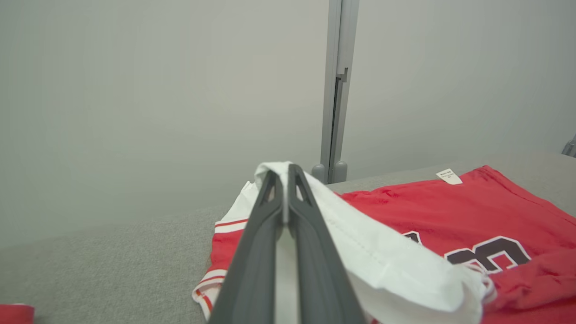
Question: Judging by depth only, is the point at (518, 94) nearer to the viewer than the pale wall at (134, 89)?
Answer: No.

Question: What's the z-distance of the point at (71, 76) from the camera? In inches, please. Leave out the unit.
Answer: 17

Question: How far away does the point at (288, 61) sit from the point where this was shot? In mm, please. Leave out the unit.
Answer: 510

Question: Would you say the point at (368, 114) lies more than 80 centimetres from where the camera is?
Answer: No.

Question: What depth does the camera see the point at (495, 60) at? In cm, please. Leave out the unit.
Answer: 63

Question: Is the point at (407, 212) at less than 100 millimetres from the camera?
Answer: No.

